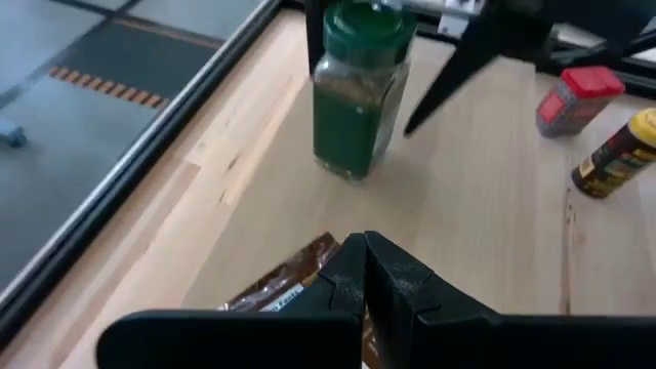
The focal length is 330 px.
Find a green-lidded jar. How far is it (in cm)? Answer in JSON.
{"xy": [361, 72], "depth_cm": 15.9}
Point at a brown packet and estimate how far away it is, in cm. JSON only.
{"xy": [270, 293], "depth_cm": 18.7}
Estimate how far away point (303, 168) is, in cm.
24.0
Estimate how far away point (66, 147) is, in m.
1.41
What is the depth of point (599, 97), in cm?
40.6
